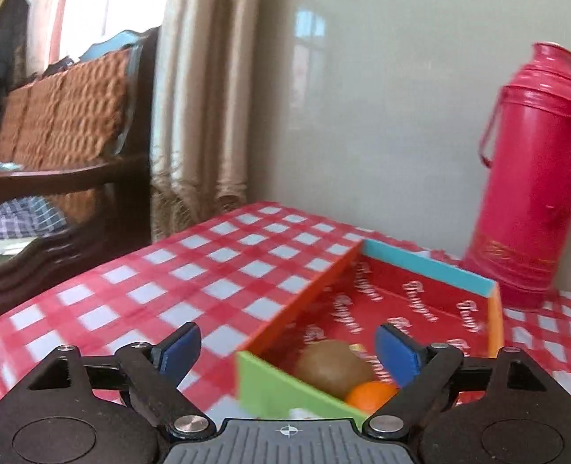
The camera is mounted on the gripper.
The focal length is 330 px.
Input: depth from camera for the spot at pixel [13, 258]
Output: 51.1 centimeters
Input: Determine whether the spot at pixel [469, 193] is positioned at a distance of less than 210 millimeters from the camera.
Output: no
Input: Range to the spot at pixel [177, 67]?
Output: 55.4 centimeters
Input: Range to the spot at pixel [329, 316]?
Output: 32.0 centimeters
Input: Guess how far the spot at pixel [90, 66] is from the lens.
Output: 75.8 centimeters
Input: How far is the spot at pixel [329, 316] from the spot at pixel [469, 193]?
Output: 34.3 centimeters
